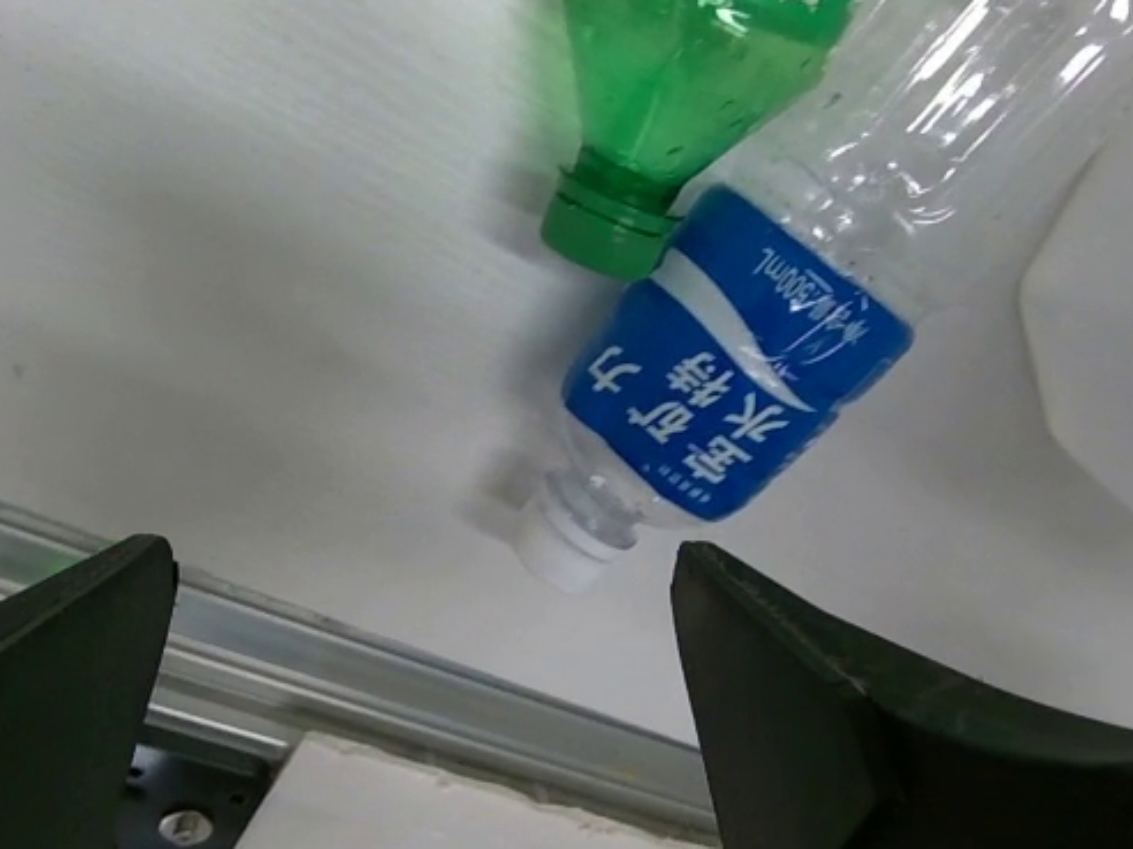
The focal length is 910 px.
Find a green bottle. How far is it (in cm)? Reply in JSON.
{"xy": [705, 1], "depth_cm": 17.7}
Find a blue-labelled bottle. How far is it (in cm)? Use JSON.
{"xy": [1012, 28], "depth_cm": 23.3}
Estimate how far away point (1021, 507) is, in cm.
31.8
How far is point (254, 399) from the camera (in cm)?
27.2
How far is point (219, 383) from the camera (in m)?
0.268
